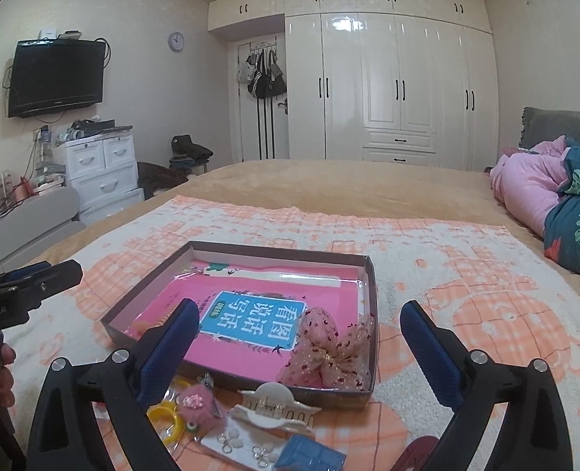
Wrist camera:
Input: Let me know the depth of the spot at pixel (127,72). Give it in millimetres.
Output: roughly 1468 millimetres
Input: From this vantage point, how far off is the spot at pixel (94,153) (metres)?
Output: roughly 1.138 metres
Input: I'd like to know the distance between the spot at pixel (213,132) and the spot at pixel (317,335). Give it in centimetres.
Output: roughly 318.8 centimetres
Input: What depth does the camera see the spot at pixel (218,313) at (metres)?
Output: roughly 0.308 metres
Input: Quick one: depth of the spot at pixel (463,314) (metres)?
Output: roughly 0.265 metres
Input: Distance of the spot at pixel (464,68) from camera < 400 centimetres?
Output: yes
